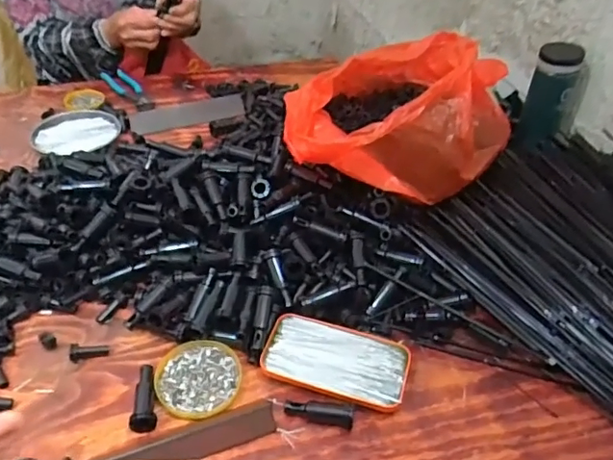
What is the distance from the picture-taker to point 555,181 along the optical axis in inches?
26.97

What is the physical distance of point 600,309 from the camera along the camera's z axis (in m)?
0.570

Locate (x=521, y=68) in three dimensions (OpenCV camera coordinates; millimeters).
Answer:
(373, -280, 931)

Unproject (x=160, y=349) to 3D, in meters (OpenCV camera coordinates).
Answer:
(-0.155, 0.127, 0.568)

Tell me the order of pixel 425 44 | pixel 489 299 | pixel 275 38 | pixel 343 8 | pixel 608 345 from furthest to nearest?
pixel 275 38 > pixel 343 8 > pixel 425 44 > pixel 489 299 > pixel 608 345

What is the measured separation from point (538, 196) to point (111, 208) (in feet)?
1.740

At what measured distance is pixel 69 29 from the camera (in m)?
1.139

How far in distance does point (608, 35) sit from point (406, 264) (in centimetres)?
46.1

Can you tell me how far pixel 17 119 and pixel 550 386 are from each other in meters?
0.892

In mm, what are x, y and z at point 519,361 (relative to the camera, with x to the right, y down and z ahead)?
(226, 140, 569)

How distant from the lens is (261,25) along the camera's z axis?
1.909 meters

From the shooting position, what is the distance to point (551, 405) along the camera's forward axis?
1.739 ft

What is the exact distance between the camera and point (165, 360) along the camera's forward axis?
21.60 inches

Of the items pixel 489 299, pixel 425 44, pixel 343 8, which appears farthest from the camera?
pixel 343 8

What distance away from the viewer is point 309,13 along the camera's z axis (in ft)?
6.255

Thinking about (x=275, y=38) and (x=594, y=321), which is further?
(x=275, y=38)

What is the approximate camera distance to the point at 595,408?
536 mm

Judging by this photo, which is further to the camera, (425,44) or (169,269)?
(425,44)

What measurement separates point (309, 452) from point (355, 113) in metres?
0.482

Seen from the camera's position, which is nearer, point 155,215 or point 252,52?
point 155,215

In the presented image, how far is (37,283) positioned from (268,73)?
638 millimetres

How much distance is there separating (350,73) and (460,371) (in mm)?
421

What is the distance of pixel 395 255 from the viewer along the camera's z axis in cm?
62.8
